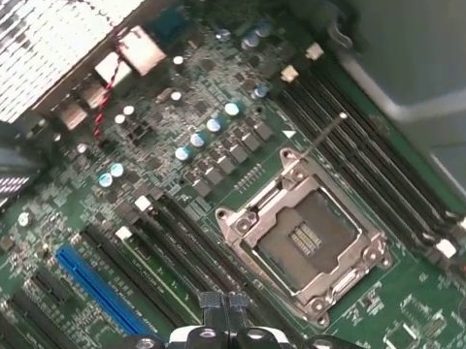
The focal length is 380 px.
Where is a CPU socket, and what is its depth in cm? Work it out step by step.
Location: (302, 236)
Endpoints: (261, 192), (350, 288)
Span in the image = √((350 − 261)² + (288 − 192)²) = 131 px
Actual span ≈ 8.4 cm
Depth = focal length × actual span / span in the image = 380 × 8.4 / 131 = 24.4 cm
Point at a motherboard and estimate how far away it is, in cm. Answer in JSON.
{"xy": [242, 170], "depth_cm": 24.3}
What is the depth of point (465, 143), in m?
0.205
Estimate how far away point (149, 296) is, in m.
0.234
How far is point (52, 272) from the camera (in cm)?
24.1
